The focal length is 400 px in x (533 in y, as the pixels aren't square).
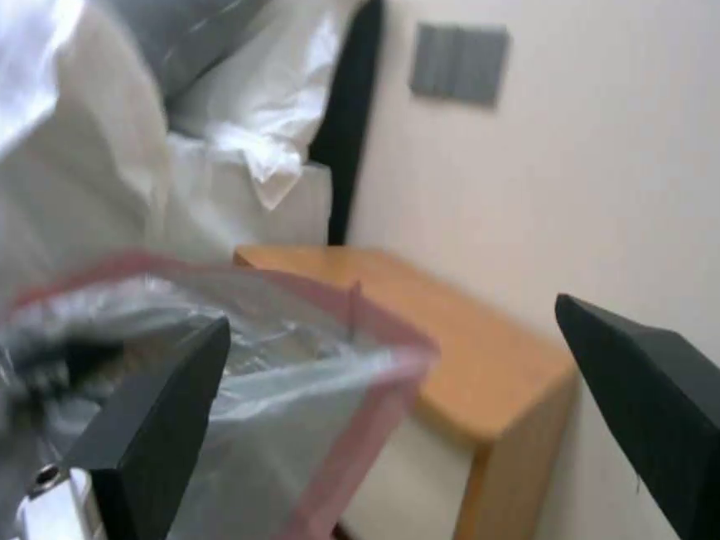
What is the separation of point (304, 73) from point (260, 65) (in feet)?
0.250

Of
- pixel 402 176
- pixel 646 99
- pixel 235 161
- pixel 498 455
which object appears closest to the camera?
pixel 498 455

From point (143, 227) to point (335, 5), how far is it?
47.9cm

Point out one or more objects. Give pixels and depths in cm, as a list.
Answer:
- table (461, 344): 48.3 cm

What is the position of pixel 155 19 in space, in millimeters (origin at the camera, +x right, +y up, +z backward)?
(-295, 271, -585)

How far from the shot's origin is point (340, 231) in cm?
85.7

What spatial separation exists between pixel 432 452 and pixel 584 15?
0.514 metres

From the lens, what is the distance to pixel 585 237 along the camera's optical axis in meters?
0.576

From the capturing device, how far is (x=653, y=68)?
0.522 meters

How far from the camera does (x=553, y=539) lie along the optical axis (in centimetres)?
61.1

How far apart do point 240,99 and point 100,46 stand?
34.6 centimetres

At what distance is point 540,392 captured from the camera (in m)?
0.432

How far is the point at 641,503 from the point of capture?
1.759 ft

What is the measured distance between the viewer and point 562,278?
59.7 cm

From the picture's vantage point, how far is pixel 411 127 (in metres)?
0.762

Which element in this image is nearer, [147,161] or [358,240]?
[147,161]

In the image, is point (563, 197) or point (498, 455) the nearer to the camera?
point (498, 455)

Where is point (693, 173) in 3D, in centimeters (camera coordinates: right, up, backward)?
(41.5, 9.0, -49.7)
